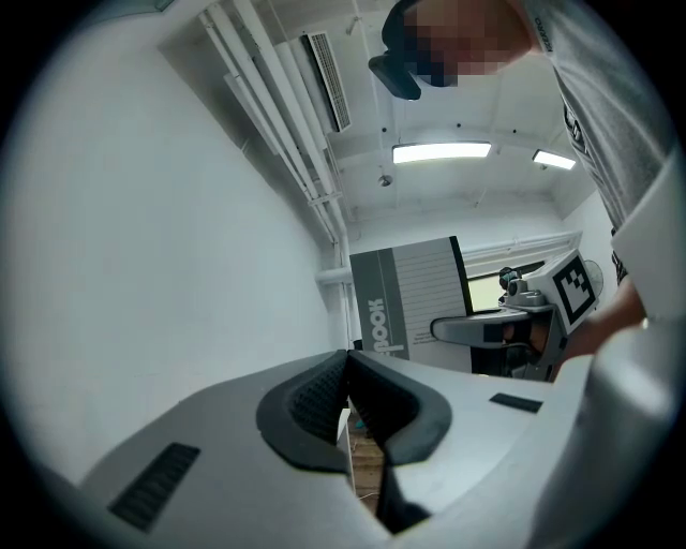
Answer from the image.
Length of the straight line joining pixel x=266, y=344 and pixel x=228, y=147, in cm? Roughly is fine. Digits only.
131
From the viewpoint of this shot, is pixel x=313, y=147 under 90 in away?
yep
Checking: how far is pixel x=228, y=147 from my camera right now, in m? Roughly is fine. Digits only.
0.73
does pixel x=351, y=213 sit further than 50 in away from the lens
yep
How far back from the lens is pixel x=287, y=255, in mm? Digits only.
1355
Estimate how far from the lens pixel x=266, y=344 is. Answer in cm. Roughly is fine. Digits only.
99
